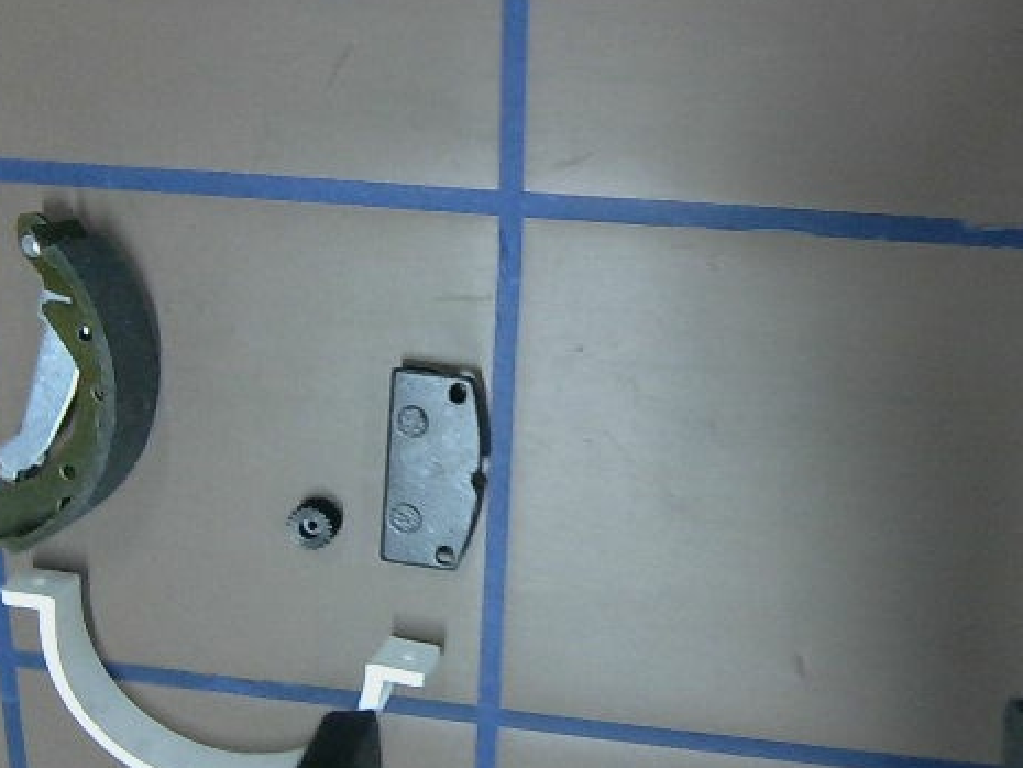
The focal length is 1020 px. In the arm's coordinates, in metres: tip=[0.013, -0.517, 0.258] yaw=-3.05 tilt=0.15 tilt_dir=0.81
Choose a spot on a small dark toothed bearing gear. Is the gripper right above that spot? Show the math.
Small dark toothed bearing gear: pixel (315, 520)
Where the gripper would land: (713, 363)
Offset right in the image ≈ -0.173 m
Offset up in the image ≈ -0.068 m
Image right, in the arm's axes = (cos(yaw), sin(yaw)) = (cos(-3.05), sin(-3.05)) = (-0.996, -0.091)
Image up, in the arm's axes = (-sin(yaw), cos(yaw)) = (0.091, -0.996)
Move = offset right × image right + offset up × image up = -0.173 × (-0.996, -0.091) + (-0.068) × (0.091, -0.996) = (0.166, 0.083) m
New position = tip + move = (0.013, -0.517) + (0.166, 0.083) = (0.179, -0.434) m
Distance to move = √(0.166² + 0.083²) = 0.186 m
Lined up (within 0.02 m)? 0.186 ≥ 0.02, so no
